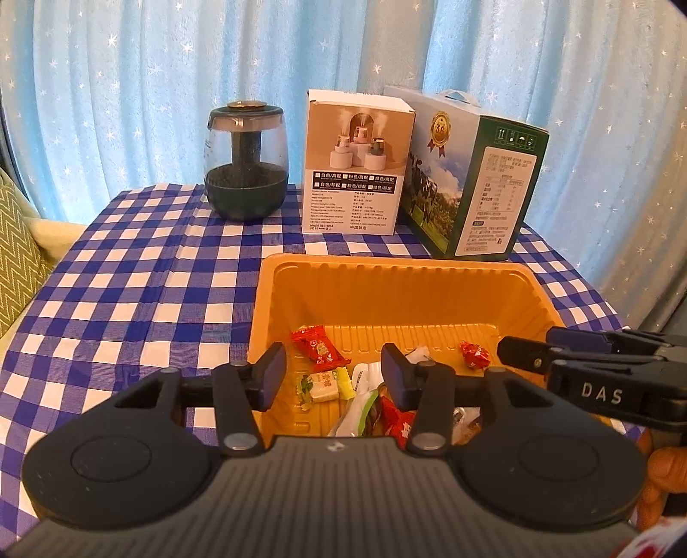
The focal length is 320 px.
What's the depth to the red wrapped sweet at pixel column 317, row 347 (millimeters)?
~260 millimeters.
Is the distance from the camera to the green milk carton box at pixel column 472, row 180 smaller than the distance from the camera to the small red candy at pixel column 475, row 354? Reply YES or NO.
NO.
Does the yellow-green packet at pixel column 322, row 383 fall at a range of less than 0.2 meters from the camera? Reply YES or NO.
NO.
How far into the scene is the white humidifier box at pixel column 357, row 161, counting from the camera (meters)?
~0.388 meters.
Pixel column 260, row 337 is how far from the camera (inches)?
~8.2 inches.
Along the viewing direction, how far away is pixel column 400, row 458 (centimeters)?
~5.5 centimeters.
